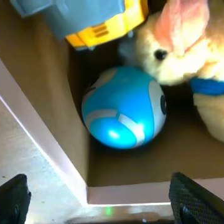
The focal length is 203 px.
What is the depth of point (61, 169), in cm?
12.0
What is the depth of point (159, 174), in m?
0.129
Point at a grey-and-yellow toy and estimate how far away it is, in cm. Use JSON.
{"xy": [82, 19], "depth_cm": 8.9}
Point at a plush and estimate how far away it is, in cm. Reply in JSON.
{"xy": [219, 49], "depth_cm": 11.0}
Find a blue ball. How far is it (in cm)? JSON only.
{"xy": [123, 108], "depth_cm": 12.1}
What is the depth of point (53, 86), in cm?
12.2
